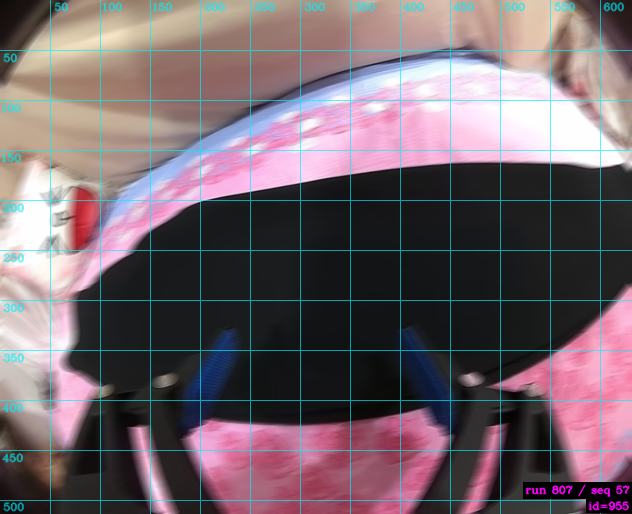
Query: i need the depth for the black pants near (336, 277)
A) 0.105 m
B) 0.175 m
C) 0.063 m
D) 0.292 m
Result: B) 0.175 m
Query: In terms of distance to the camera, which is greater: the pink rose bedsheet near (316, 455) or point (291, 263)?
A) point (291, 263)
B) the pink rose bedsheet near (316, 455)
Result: A) point (291, 263)
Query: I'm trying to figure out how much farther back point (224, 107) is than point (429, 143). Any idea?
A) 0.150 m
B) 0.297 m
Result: A) 0.150 m
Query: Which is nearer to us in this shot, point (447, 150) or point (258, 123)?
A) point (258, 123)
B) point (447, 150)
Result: B) point (447, 150)
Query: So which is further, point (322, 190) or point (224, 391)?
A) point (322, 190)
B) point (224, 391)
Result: A) point (322, 190)
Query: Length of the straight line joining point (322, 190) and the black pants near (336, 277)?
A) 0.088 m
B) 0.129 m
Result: A) 0.088 m
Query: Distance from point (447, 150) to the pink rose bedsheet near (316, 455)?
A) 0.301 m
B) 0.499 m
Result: A) 0.301 m
